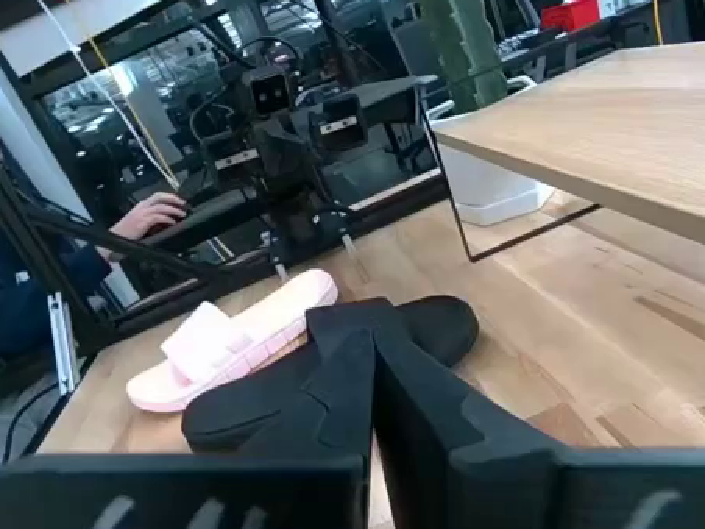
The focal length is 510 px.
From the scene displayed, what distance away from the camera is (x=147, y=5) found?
11.039 feet

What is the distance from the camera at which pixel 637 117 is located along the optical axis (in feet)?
0.976

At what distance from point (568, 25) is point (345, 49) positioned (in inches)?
54.74

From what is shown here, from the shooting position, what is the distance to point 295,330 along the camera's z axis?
1.807ft

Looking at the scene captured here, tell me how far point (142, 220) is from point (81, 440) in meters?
0.641

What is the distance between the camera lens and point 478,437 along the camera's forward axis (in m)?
0.062

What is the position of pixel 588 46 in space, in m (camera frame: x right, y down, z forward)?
(1.219, -1.131, 2.650)

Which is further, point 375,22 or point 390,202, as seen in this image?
point 375,22

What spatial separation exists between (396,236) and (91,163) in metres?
3.446

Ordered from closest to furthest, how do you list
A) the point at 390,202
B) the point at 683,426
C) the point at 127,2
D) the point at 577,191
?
the point at 577,191 < the point at 683,426 < the point at 390,202 < the point at 127,2

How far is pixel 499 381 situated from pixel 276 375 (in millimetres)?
184

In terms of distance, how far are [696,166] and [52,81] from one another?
405.1 cm

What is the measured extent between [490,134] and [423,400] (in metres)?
0.344

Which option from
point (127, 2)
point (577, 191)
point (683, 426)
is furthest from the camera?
point (127, 2)

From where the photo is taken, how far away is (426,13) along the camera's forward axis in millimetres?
572

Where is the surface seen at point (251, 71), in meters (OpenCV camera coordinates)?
(-0.116, -0.221, 0.571)

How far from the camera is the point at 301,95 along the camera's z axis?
24.55 inches

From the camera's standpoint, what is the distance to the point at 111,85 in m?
3.376

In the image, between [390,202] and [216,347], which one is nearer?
[216,347]

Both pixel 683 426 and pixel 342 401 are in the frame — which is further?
pixel 683 426

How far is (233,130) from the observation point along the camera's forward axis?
57.0 cm

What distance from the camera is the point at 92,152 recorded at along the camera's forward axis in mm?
3470

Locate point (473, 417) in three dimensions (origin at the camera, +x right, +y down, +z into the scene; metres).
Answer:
(0.016, 0.020, 0.067)
